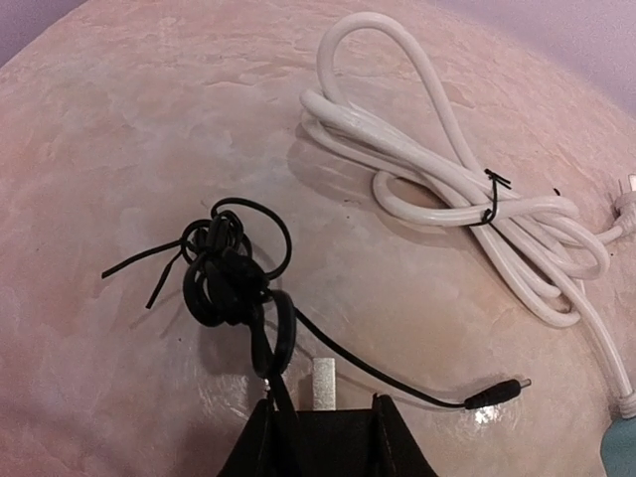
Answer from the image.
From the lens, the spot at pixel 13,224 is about 11.8 centimeters away.
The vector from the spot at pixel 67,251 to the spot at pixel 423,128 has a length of 19.4 centimeters.
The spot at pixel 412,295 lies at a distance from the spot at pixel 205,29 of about 22.4 centimeters.
